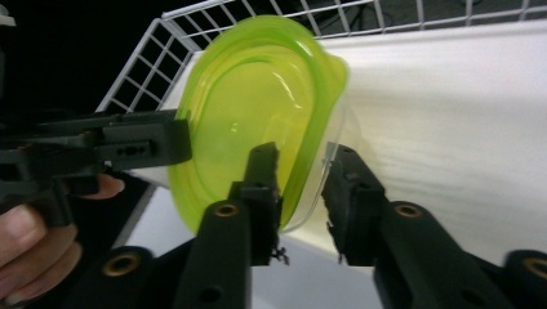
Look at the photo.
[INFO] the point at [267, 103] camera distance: 14.1 cm
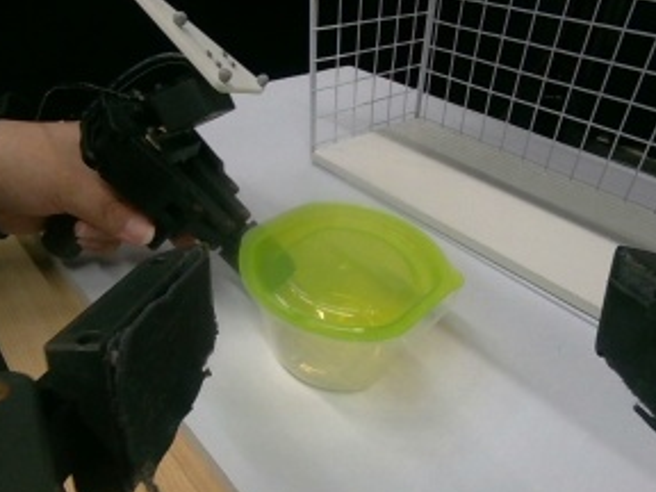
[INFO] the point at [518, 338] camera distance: 29.7 cm
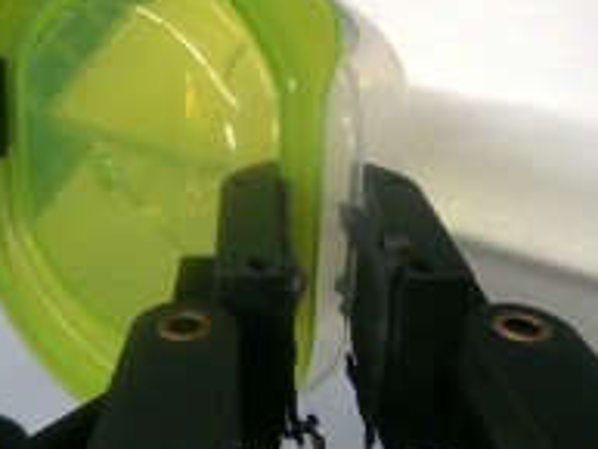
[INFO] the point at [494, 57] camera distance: 43.6 cm
